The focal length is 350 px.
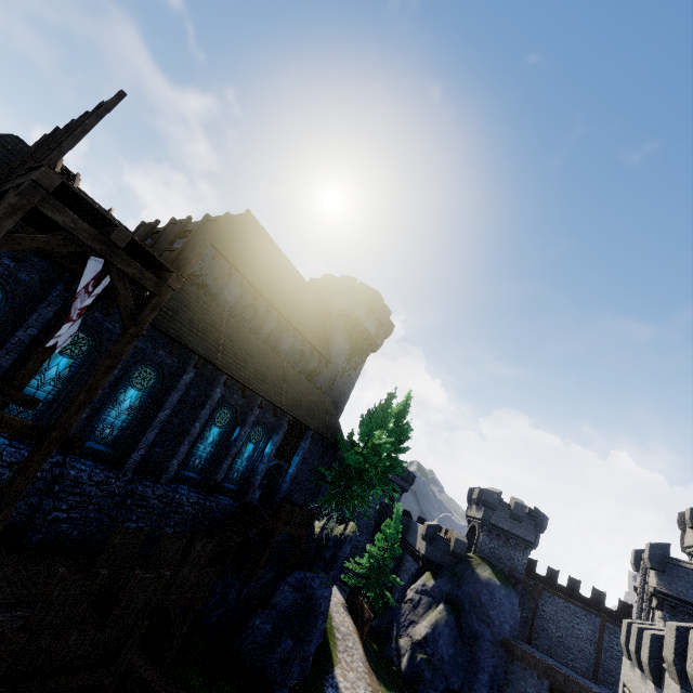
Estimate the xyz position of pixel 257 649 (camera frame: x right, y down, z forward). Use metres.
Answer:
(-5.02, 16.99, 19.45)

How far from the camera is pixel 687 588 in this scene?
24.7 meters

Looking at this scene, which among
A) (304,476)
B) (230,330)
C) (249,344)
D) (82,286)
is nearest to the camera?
(82,286)

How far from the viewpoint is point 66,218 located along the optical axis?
22.3ft

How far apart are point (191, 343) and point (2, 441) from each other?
7179 millimetres

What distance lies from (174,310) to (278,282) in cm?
1066

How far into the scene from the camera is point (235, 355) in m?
19.3

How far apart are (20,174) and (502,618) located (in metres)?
41.5

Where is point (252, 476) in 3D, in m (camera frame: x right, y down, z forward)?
(-5.80, 8.08, 21.45)

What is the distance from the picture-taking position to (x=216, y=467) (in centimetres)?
1922

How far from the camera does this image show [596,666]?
31.0 m

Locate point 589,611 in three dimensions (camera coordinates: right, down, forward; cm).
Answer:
(2306, 2512, 3288)

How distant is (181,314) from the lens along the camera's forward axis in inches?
650

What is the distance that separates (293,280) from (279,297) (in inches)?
151

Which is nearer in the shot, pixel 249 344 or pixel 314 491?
pixel 249 344

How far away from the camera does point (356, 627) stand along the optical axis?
99.1 ft

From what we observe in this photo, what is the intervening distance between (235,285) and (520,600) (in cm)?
4116

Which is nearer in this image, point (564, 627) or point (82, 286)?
point (82, 286)

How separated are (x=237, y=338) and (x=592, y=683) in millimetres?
39292

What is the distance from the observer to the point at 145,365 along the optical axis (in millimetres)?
15367

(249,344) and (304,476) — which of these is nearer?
(249,344)

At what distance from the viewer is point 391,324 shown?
3719cm

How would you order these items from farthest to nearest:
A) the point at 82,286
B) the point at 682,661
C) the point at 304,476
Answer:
the point at 304,476, the point at 682,661, the point at 82,286
